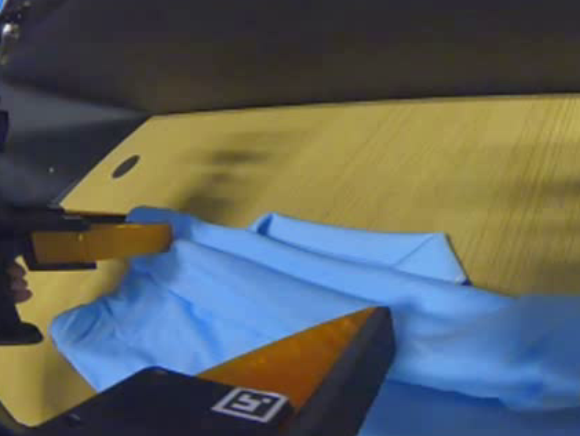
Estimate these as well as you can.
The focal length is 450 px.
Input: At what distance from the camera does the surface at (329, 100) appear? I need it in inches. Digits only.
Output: 18.0
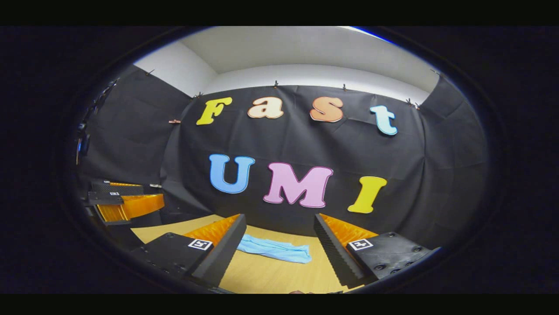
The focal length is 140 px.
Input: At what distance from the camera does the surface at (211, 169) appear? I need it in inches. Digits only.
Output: 33.0
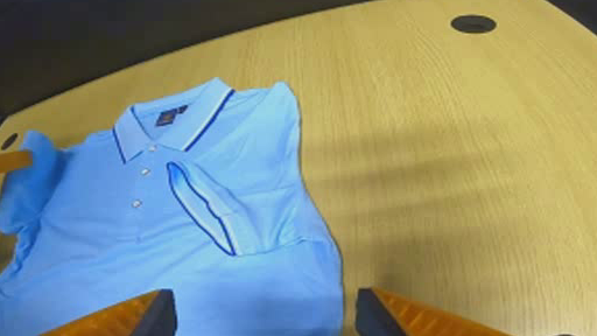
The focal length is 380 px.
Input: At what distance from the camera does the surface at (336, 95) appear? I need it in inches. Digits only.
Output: 16.5
